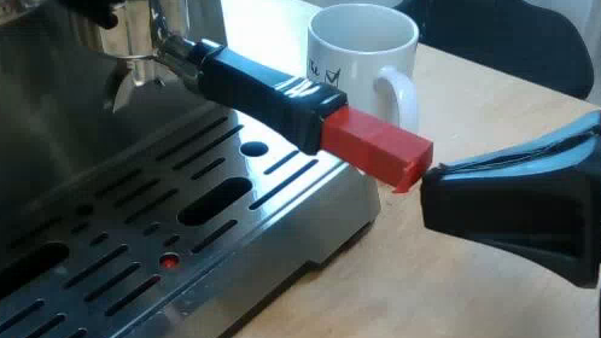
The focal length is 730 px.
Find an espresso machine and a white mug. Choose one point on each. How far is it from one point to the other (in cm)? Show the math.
Espresso machine: pixel (111, 217), depth ≈ 42.2 cm
White mug: pixel (371, 58), depth ≈ 50.6 cm
Gap in the image plane ≈ 19.4 cm
Depth gap = 50.6 − 42.2 = 8.4 cm
Distance = √(gap in the image plane² + depth gap²) = √(19.4² + 8.4²) = 21.1 cm
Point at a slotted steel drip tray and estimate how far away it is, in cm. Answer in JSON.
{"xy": [127, 274], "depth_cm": 39.3}
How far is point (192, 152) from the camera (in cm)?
47.2
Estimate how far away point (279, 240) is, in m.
0.42
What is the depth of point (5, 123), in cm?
38.8
